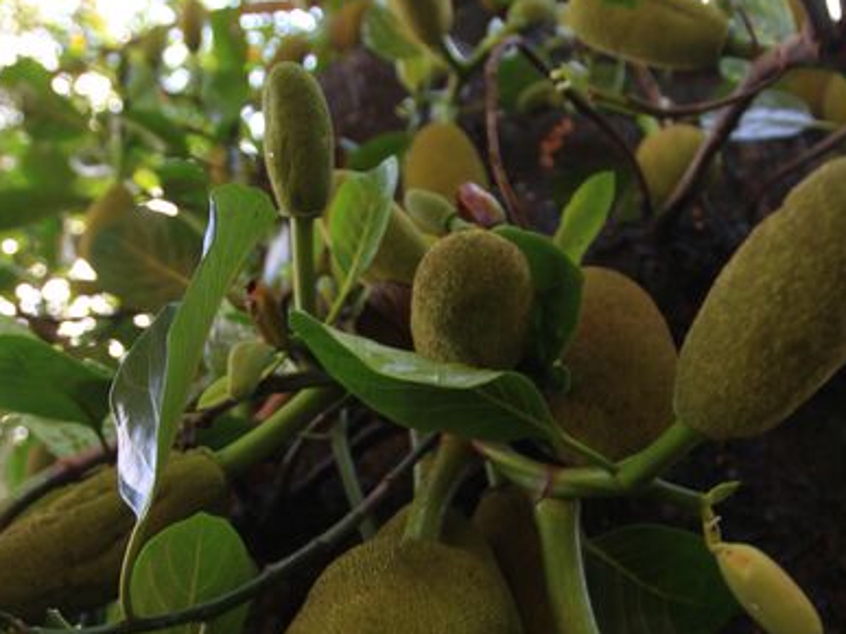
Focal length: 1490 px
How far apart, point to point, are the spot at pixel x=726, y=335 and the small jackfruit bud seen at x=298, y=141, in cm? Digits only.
24.1

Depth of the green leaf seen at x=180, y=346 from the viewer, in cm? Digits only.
65.5

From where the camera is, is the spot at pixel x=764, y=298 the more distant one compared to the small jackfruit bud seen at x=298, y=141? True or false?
false

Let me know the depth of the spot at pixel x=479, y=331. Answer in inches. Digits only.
25.7

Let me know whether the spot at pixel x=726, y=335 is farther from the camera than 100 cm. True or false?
false

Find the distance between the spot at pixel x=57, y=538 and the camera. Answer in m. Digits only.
0.744

